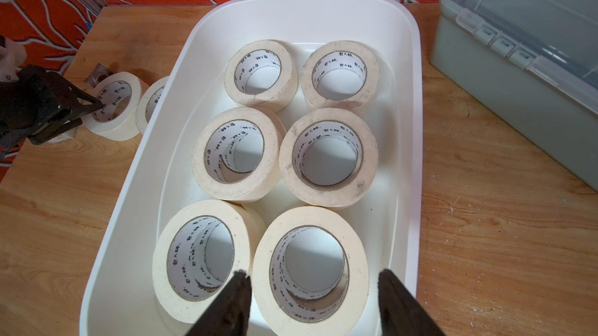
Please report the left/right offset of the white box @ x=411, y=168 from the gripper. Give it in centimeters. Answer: right: 9.5cm
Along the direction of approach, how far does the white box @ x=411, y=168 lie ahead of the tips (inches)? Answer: about 5.1in
